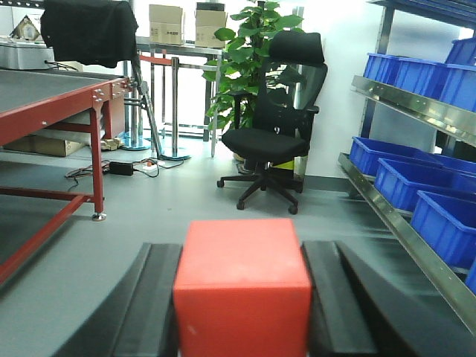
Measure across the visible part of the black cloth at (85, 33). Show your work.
True size ≈ 55.1 cm
Edges: (42, 33), (134, 33)
Apparent size = 134 − 42 = 92 px
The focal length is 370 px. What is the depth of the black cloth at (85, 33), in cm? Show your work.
Depth = focal length × true size / apparent size = 370 × 55.1 / 92 = 221.6 cm
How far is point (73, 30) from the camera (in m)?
2.178
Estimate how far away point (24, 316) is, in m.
1.436
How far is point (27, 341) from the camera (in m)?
1.323
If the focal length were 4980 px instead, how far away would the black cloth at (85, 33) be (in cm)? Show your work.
Depth = focal length × true size / apparent size = 4980 × 55.1 / 92 = 2982.6 cm
